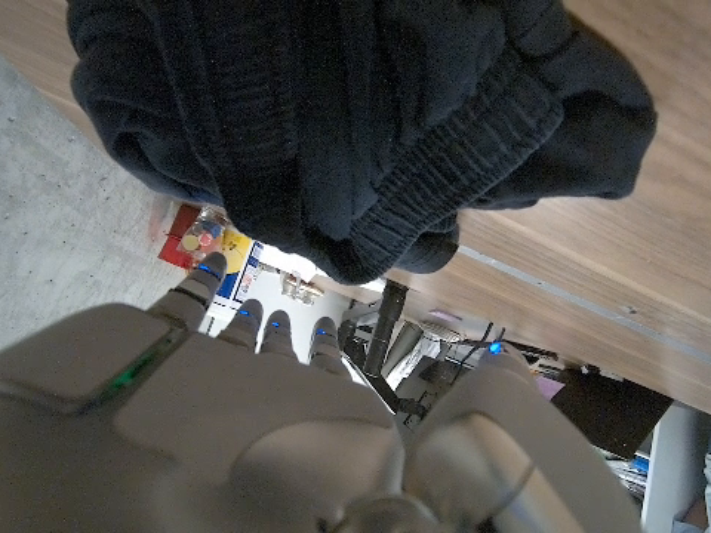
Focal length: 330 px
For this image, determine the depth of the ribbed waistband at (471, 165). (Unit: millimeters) 130 mm from the camera.
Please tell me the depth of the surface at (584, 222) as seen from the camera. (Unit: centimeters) I'd estimate 22.9 cm.
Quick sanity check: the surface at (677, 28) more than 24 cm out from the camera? no
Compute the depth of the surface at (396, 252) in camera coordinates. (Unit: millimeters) Somewhere near 168 mm.
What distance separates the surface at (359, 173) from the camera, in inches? Approximately 5.2 in.
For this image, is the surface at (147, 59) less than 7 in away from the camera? yes
